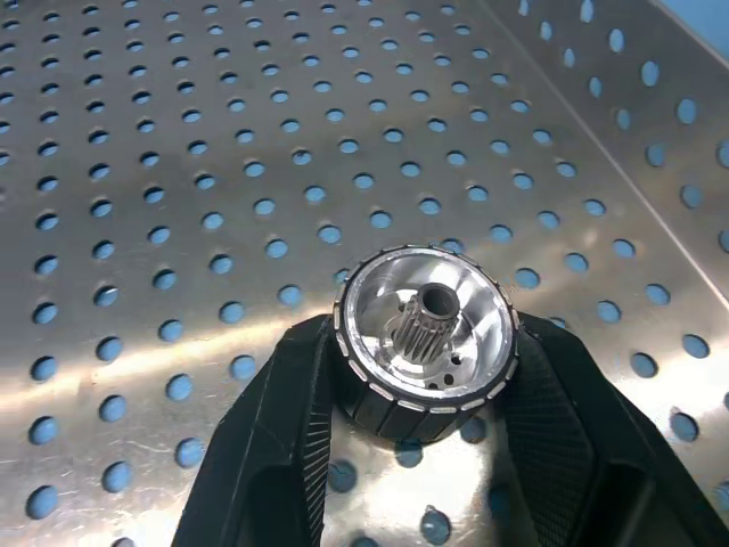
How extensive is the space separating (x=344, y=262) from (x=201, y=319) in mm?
40

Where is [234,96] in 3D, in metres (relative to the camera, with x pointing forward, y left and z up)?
(0.158, 0.044, 0.062)

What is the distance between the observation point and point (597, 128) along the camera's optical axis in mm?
148

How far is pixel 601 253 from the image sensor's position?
12.6 cm

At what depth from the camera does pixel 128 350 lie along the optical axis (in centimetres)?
10.9

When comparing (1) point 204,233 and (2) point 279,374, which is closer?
(2) point 279,374

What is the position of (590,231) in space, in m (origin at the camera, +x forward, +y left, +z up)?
(0.129, -0.067, 0.012)

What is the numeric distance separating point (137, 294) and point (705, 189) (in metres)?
0.155

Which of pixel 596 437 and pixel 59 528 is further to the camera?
pixel 59 528

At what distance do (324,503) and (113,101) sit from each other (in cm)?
15.0

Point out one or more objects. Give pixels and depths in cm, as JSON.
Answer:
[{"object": "metal roller", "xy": [425, 343], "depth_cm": 8.3}]

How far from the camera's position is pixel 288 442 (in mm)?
62

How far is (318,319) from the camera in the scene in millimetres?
93

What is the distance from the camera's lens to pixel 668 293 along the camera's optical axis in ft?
0.389

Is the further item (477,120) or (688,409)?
(477,120)

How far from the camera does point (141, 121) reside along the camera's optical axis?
0.152m

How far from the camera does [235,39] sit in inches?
6.86

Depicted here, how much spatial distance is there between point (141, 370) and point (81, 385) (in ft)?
0.046
